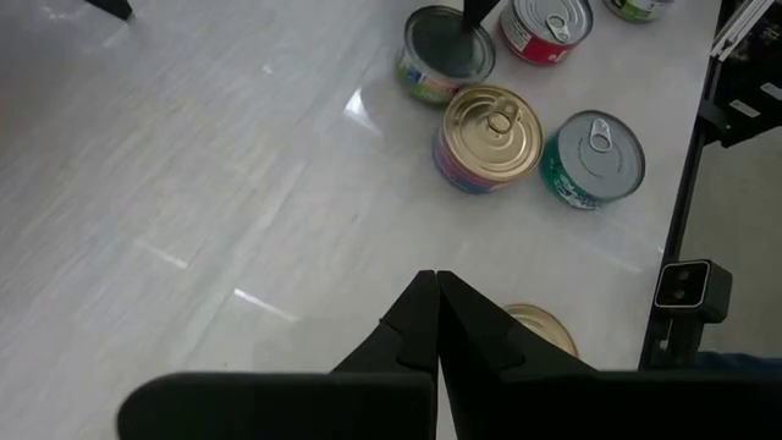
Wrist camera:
From the camera's point of view, which is nearer: the silver-lidded can seen at [593, 163] or the gold-lidded can seen at [552, 329]? Answer: That would be the gold-lidded can.
width of the gold-topped can seen at [490, 133] (mm)? Roughly is fine. Answer: It measures about 89 millimetres.
What is the true 3D distance from the gold-topped can seen at [490, 133] to the silver-lidded can seen at [593, 163] (mm)? Roughly is fine. Answer: Around 102 millimetres, point to point.
